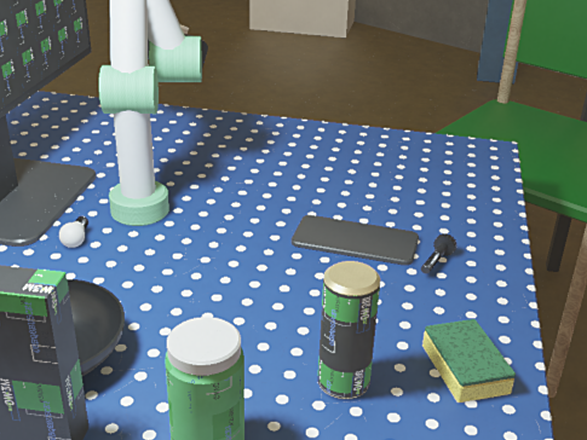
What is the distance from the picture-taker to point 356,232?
101.1 cm

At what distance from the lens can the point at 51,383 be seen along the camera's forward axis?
0.64 metres

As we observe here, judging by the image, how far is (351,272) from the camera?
707 millimetres

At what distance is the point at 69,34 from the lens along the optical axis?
1.17 metres

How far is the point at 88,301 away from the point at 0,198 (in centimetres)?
30.3

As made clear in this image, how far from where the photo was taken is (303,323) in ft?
2.80

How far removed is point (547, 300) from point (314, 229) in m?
1.13

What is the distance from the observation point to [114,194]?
1.03 metres

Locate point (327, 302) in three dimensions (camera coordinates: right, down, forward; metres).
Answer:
(0.031, 0.077, 0.703)

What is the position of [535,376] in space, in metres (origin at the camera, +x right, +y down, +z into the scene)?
(0.252, 0.163, 0.789)

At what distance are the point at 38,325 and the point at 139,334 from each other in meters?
0.23

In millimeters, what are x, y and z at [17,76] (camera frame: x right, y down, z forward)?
(-374, -194, 1037)

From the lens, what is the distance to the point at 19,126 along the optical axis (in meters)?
1.29

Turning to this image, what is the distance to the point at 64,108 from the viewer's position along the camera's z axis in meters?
1.37

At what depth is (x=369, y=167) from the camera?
1200 mm
